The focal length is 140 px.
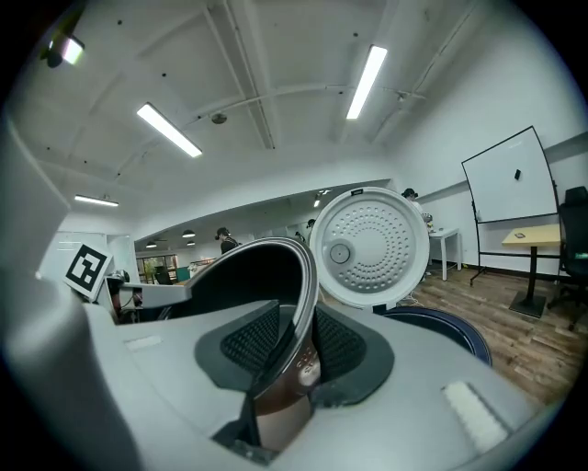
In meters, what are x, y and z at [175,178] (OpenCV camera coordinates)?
(-3.243, -1.525, 2.869)

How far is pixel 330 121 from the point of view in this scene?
7.728 feet

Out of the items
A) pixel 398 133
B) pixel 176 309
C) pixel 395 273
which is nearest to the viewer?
pixel 176 309

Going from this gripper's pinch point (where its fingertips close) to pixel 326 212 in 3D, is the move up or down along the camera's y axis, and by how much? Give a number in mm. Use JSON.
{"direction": "up", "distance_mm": 104}

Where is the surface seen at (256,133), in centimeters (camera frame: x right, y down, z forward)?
(-85.2, -216.7, 250.2)

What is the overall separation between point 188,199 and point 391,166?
5.05 m

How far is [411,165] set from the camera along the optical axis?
219.1cm

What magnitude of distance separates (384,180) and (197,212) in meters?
4.58

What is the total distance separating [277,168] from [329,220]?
9.825 ft

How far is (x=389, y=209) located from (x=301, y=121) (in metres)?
3.02

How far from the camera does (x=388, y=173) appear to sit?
107.99 inches

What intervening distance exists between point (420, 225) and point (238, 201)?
317.1cm

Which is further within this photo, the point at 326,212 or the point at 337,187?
the point at 337,187

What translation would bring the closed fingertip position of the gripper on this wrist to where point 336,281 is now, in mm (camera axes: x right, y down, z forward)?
(97, 51, 191)

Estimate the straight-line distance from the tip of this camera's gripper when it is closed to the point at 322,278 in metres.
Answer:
0.21

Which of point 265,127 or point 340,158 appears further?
point 340,158

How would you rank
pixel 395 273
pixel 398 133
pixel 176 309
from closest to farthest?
pixel 176 309, pixel 395 273, pixel 398 133

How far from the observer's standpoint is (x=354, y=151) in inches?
110.58

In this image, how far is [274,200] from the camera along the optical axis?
9.808 ft

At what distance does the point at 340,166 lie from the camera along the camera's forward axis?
2.83 metres

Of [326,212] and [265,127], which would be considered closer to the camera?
[326,212]

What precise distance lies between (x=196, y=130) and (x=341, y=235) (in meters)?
3.29

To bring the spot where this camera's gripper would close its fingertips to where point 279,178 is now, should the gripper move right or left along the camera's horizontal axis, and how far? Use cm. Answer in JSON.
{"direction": "left", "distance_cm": 36.6}

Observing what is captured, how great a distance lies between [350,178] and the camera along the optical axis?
9.224 feet

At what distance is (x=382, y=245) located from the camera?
277 mm

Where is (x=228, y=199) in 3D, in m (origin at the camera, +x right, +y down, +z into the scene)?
(-1.553, -0.829, 2.901)

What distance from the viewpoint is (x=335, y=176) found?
2832mm
